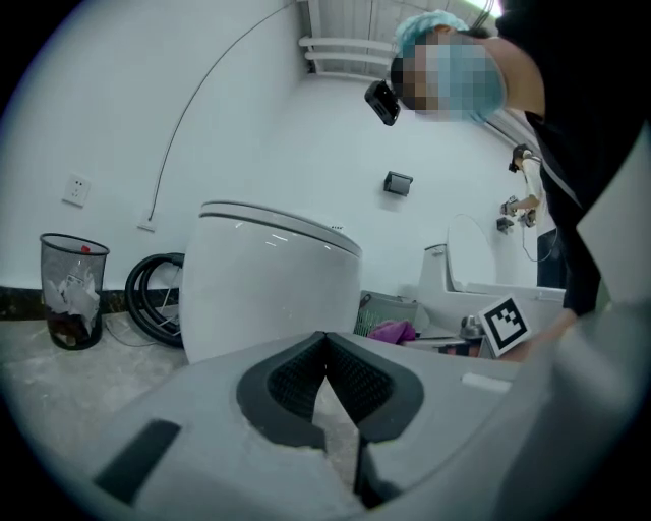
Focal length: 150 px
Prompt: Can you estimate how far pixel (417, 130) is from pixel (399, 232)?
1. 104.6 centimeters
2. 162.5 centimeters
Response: 1

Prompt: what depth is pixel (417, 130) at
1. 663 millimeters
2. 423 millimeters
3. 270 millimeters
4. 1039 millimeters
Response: 4

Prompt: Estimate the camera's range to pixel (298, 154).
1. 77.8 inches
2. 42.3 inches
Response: 2

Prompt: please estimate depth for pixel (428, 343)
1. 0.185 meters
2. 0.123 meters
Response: 1

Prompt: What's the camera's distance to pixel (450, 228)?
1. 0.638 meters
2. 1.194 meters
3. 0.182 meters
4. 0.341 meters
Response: 1

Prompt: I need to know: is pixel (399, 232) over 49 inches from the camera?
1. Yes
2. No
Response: 2

